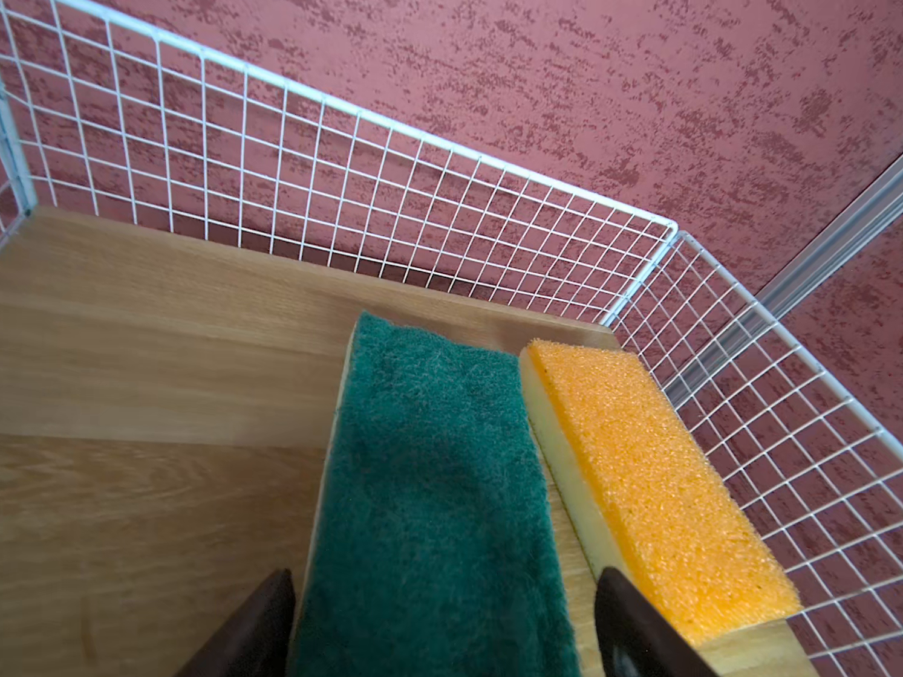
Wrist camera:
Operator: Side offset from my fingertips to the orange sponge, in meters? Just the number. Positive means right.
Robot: 0.080
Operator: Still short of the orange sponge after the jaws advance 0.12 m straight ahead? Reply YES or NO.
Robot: NO.
